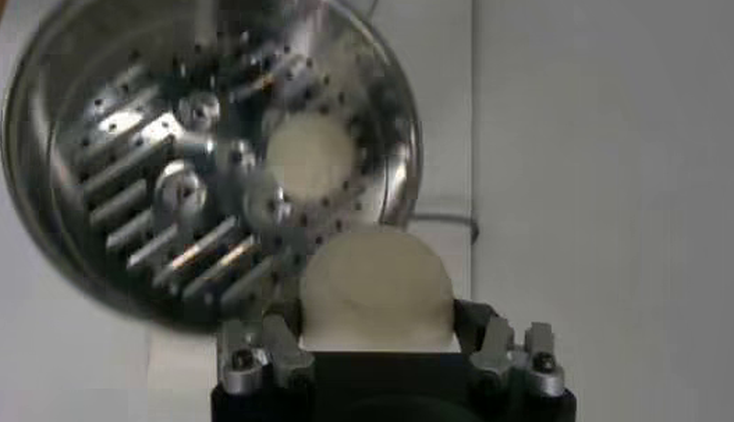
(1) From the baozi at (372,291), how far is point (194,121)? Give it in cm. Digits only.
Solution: 25.9
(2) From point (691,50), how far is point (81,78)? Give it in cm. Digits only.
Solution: 96.2
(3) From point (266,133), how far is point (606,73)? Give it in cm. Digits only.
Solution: 61.5
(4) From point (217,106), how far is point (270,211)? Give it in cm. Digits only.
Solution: 10.7
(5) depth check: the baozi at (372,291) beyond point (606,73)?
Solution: No.
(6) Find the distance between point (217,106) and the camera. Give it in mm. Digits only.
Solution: 406
